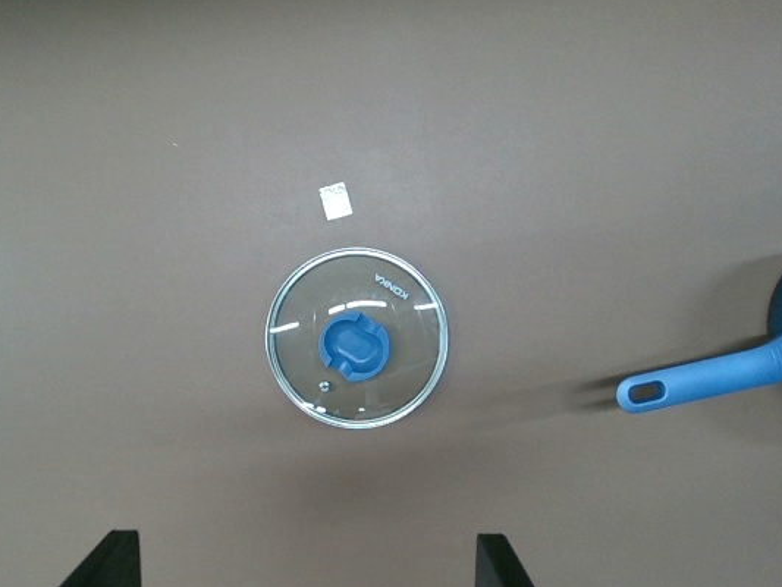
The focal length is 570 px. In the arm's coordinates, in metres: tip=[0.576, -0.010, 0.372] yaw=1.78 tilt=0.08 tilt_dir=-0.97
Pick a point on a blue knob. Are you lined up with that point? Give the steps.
Blue knob: at (352, 341)
Going straight down, the gripper lands at: (361, 356)
Offset right in the image ≈ -0.007 m
Offset up in the image ≈ 0.014 m
Image right, in the arm's axes = (cos(yaw), sin(yaw)) = (cos(1.78), sin(1.78)) = (-0.208, 0.978)
Image up, in the arm's axes = (-sin(yaw), cos(yaw)) = (-0.978, -0.208)
Move = offset right · image right + offset up · image up = -0.007 · (-0.208, 0.978) + 0.014 · (-0.978, -0.208) = (-0.012, -0.010) m
Goal = tip + move = (0.576, -0.010) + (-0.012, -0.010) = (0.564, -0.020) m
Length of the move = √((-0.012)² + (-0.010)²) = 0.016 m
Lined up (within 0.02 m)? 0.016 < 0.02, so yes
